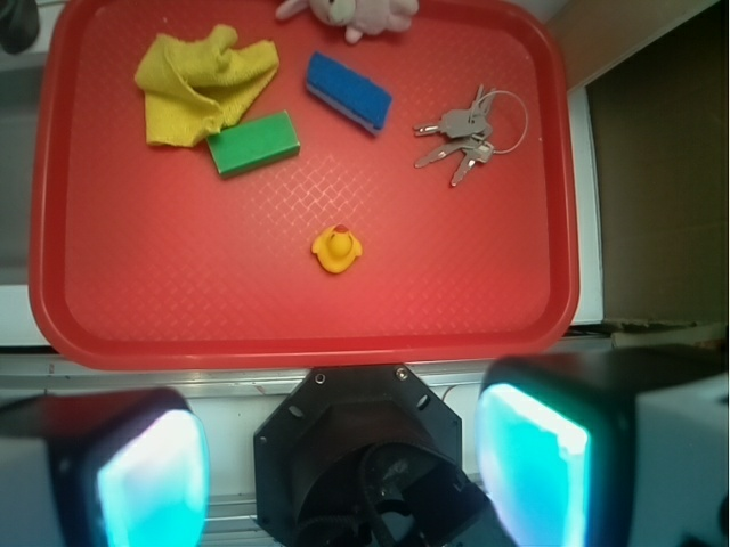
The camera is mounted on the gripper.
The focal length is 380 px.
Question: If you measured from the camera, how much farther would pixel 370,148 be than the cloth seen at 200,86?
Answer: 1.7 inches

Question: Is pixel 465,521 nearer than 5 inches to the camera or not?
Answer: No

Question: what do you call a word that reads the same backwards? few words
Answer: A palindrome

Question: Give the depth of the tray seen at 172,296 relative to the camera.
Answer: 10.1 inches

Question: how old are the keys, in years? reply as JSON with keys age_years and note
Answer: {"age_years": null, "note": "can't tell the keys' age from a photo"}

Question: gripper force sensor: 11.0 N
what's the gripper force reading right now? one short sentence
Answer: The gripper force reads 11.0 N.

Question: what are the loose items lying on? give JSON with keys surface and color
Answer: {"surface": "tray", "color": "red"}

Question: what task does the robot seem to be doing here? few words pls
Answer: Picking up small tabletop items

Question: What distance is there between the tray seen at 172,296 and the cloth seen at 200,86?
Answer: 5.6 inches

